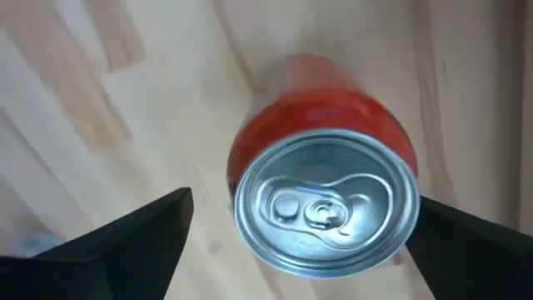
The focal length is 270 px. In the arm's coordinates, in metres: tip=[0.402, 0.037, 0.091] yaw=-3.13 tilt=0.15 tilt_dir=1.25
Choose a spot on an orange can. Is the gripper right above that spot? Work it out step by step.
Orange can: at (324, 204)
Going straight down, the gripper lands at: (293, 199)
Error right in the picture: about 0.007 m
Error up in the picture: about 0.017 m
Picture right, in the arm's axes = (cos(yaw), sin(yaw)) = (cos(-3.13), sin(-3.13)) = (-1.000, -0.012)
Picture up, in the arm's axes = (-sin(yaw), cos(yaw)) = (0.012, -1.000)
Move = error right * picture right + error up * picture up = 0.007 * (-1.000, -0.012) + 0.017 * (0.012, -1.000) = (-0.007, -0.017) m
New position = tip + move = (0.402, 0.037) + (-0.007, -0.017) = (0.395, 0.020) m
Length of the move = sqrt((-0.007)^2 + (-0.017)^2) = 0.018 m
Lined up (within 0.02 m)? 0.018 < 0.02, so yes
